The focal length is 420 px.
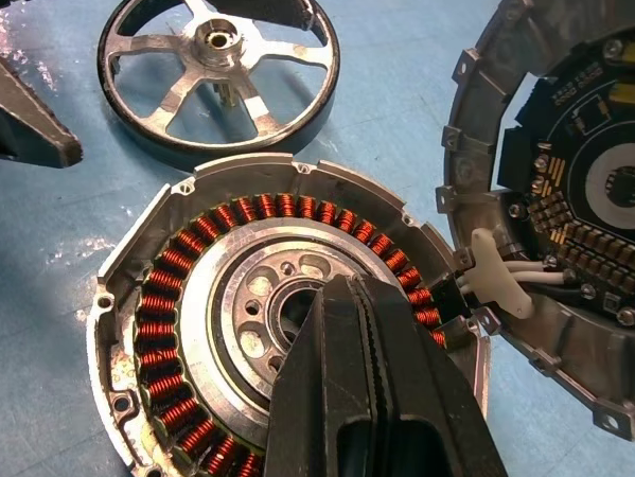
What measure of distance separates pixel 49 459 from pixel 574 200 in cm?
13.5

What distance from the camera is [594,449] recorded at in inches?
5.80

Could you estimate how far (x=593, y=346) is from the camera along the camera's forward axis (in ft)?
0.294

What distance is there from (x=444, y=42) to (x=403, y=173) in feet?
0.371

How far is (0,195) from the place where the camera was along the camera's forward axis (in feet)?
0.412

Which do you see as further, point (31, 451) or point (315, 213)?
point (315, 213)

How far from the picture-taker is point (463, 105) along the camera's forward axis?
0.358 ft

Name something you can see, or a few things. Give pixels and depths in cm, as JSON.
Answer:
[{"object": "spoked rotor", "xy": [221, 69], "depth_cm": 15.1}]

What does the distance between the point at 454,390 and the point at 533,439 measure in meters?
0.100

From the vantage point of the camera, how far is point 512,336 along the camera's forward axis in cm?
10.9

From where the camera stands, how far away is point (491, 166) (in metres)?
0.108

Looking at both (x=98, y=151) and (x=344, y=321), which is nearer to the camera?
(x=344, y=321)

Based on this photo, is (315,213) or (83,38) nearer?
(315,213)

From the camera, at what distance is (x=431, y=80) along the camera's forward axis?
0.742 ft

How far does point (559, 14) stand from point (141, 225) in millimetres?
99

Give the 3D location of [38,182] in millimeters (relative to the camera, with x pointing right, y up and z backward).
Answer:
(-90, 18, -131)

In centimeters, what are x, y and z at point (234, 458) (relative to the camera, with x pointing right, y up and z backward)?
(-1.8, -4.7, -8.8)

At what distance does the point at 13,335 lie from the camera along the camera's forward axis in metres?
0.108
